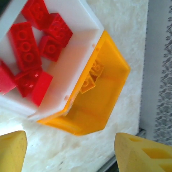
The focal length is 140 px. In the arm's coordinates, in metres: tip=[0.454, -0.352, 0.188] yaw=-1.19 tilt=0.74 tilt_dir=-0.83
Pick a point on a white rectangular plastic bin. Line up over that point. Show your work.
White rectangular plastic bin: pixel (69, 68)
Where the gripper would land: (10, 97)
Gap right in the image ≈ 0.084 m
Gap up in the image ≈ 0.035 m
Image right, in the arm's axes = (cos(yaw), sin(yaw)) = (cos(-1.19), sin(-1.19)) = (0.372, -0.928)
Image up, in the arm's axes = (-sin(yaw), cos(yaw)) = (0.928, 0.372)
Move = gap right · image right + gap up · image up = 0.084 · (0.372, -0.928) + 0.035 · (0.928, 0.372) = (0.064, -0.065) m
Goal = tip + move = (0.454, -0.352) + (0.064, -0.065) = (0.518, -0.417) m
Length of the move = √(0.064² + (-0.065)²) = 0.091 m
Lined up to begin with (within 0.02 m)? 0.091 ≥ 0.02, so no
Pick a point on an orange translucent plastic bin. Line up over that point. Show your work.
Orange translucent plastic bin: pixel (101, 107)
Where the gripper would land: (10, 97)
Gap right in the image ≈ 0.172 m
Gap up in the image ≈ -0.051 m
Image right, in the arm's axes = (cos(yaw), sin(yaw)) = (cos(-1.19), sin(-1.19)) = (0.372, -0.928)
Image up, in the arm's axes = (-sin(yaw), cos(yaw)) = (0.928, 0.372)
Move = gap right · image right + gap up · image up = 0.172 · (0.372, -0.928) + (-0.051) · (0.928, 0.372) = (0.017, -0.179) m
Goal = tip + move = (0.454, -0.352) + (0.017, -0.179) = (0.471, -0.531) m
Length of the move = √(0.017² + (-0.179)²) = 0.180 m
Lined up to begin with (within 0.02 m)? 0.180 ≥ 0.02, so no
